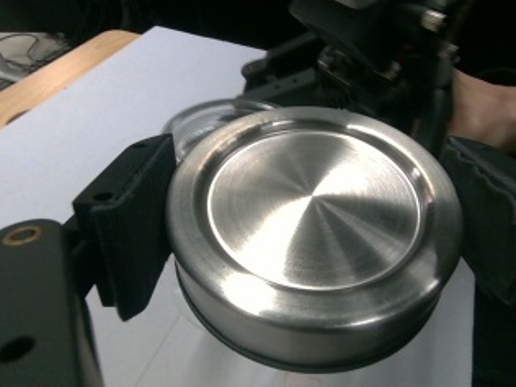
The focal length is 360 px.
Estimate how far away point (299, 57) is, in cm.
18.6
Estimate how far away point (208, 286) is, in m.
0.072
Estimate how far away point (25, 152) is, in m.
0.365
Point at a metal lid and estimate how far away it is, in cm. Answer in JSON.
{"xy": [315, 214], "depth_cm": 8.5}
